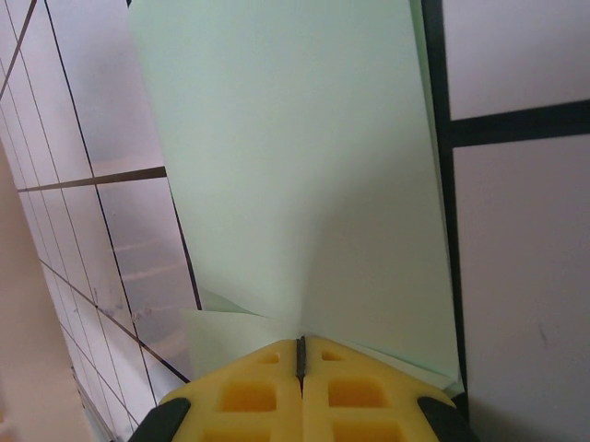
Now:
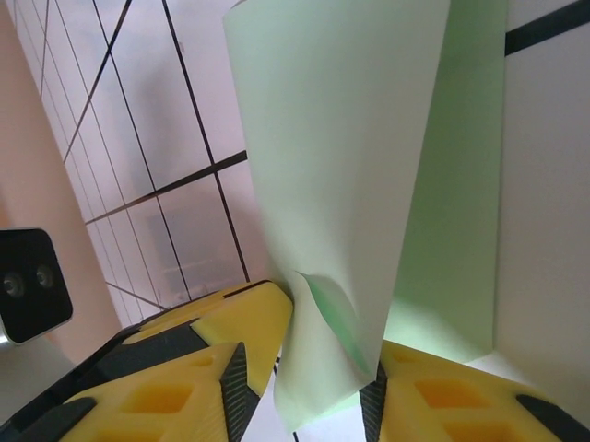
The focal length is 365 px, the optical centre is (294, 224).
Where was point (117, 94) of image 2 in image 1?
[52, 51]
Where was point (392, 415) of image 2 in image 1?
on the gripper
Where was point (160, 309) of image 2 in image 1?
[97, 309]
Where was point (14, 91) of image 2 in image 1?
out of view
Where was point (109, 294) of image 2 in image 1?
[42, 272]
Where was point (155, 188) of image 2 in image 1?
[93, 174]
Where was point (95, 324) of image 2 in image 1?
[23, 305]
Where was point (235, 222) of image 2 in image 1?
[188, 244]
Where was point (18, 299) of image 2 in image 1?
out of view
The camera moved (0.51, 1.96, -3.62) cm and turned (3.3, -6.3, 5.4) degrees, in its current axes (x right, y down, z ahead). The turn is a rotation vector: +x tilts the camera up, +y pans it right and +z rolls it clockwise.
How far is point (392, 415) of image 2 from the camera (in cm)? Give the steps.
In image 1: it moves with the camera, so can't triangulate
Depth ≈ 6.3 cm
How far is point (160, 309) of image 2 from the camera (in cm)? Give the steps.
In image 1: (97, 309)
Lens distortion: small
Without the rotation = (97, 309) rotated by (-3.3, 6.3, -5.4) degrees = (153, 342)
Shift in y = 342 - 309 = 33 px
Pixels from centre = 342 - 224 = 118 px
Depth = (focal length · move down - pixels from centre · move ahead) / shift = (365 · 1.96 - 118 · (-3.62)) / 33 = (715.4 - (-427.16)) / 33 = 1142.56 / 33 = 34.6 cm
